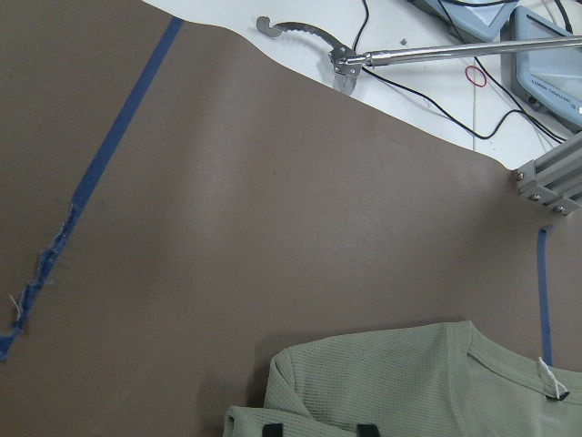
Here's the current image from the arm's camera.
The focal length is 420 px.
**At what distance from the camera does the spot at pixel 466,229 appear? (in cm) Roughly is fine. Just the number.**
39

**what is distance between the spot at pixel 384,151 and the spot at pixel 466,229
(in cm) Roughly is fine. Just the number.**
11

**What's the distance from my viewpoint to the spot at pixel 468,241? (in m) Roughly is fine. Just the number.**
0.39

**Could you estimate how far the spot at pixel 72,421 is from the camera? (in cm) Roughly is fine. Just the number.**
23

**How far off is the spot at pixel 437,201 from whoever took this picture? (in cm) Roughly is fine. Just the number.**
39

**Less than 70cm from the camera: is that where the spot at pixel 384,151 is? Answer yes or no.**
Yes.

